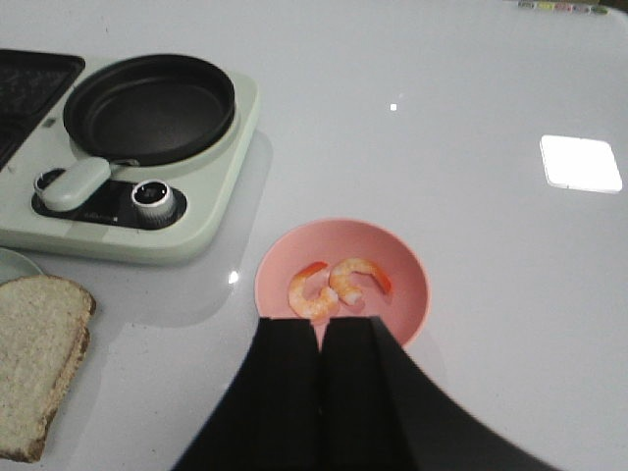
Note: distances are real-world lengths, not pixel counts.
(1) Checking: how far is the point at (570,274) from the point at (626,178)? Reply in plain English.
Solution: Best guess: 0.158 m.
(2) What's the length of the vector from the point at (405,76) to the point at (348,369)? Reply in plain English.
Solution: Roughly 0.600 m in a straight line.
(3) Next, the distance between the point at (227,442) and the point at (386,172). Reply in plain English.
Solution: Somewhere around 0.473 m.
